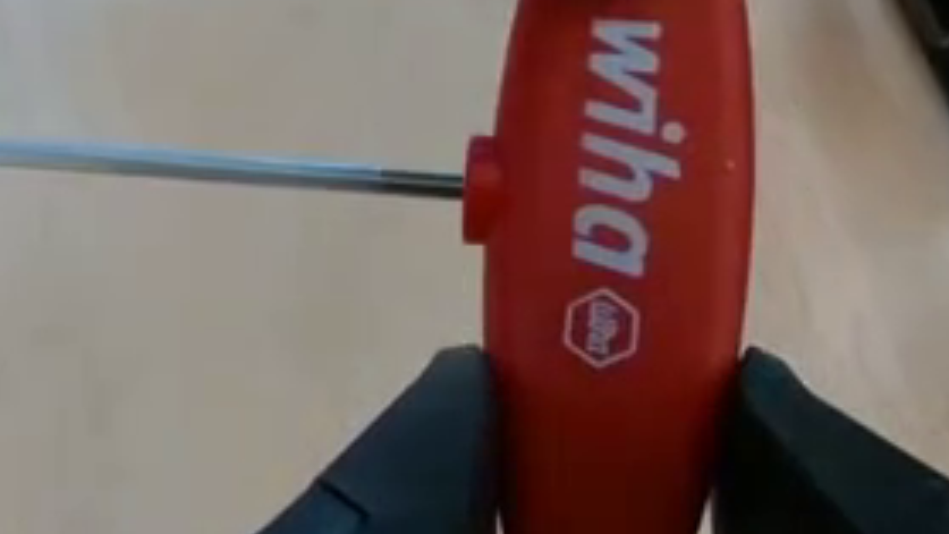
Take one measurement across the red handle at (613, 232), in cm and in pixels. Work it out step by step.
Real size ≈ 2.6 cm
Endpoints: (467, 232), (750, 232)
Size in pixels = 750 − 467 = 283 px
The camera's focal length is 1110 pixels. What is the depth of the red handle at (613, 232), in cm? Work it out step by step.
Distance = focal length × real size ÷ size in pixels = 1110 × 2.6 ÷ 283 = 10.2 cm
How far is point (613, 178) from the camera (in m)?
0.099
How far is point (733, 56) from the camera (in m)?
0.100
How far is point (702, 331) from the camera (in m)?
0.097
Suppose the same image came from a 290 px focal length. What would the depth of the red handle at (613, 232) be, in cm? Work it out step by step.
Distance = focal length × real size ÷ size in pixels = 290 × 2.6 ÷ 283 = 2.7 cm
